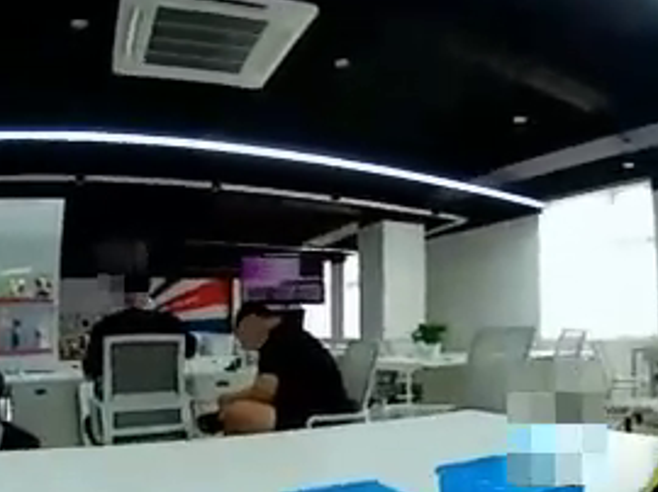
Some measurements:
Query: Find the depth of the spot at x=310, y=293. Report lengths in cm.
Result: 341.6 cm.
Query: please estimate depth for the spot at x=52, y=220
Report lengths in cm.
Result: 377.2 cm.
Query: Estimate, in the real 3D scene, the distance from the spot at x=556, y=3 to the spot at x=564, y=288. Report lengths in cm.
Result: 346.7 cm.
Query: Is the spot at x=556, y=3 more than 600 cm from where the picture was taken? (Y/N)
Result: N.
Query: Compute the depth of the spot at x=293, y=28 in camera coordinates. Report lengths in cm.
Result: 242.8 cm.
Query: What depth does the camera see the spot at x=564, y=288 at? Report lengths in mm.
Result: 5051 mm.
